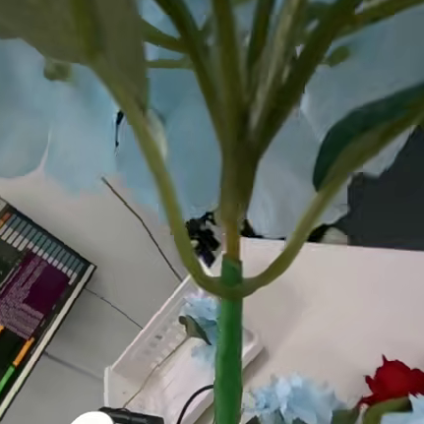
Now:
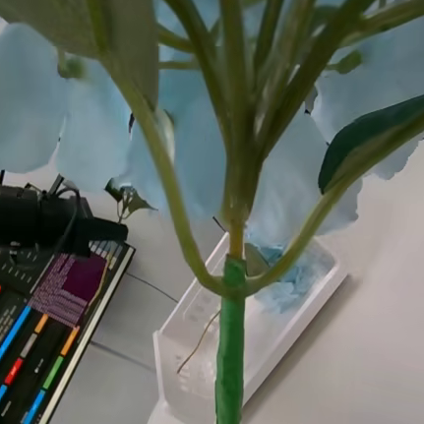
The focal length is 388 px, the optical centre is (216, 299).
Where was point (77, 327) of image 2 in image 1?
[31, 339]
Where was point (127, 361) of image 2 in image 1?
[78, 372]
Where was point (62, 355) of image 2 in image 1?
[14, 366]
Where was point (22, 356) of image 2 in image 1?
out of view
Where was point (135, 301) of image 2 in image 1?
[91, 316]
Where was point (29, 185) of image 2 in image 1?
out of view
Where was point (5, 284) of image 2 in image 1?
out of view
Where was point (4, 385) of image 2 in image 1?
out of view
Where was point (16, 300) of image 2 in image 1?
out of view
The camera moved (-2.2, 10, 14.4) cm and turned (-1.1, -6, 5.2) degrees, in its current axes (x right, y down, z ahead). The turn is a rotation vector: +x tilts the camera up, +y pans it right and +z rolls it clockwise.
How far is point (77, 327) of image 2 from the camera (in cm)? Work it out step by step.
In image 1: (31, 339)
Lens distortion: small
With the camera's turn undone = (31, 339) rotated by (1.1, 6, -5.2) degrees = (83, 344)
Disparity in y = 344 - 327 = 17 px
Pixels from centre = 344 - 299 = 45 px
Depth = (focal length · move down - pixels from centre · move ahead) / disparity = (388 · 10 - 45 · 14.4) / 17 = (3880 - 648) / 17 = 3232 / 17 = 190.1 cm
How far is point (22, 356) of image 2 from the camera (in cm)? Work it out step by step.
In image 1: out of view, so can't triangulate
Estimated depth ≈ 174.4 cm
